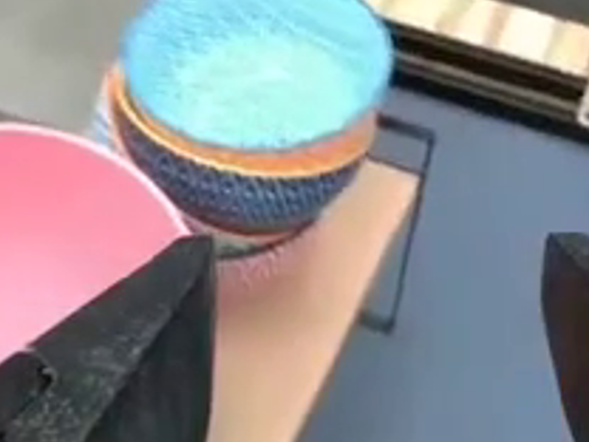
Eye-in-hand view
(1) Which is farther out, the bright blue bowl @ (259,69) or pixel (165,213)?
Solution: The bright blue bowl @ (259,69) is the farther one.
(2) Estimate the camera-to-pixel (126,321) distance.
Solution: Depth: 8.2 cm.
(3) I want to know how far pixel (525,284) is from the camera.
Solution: Maybe 73.4 cm.
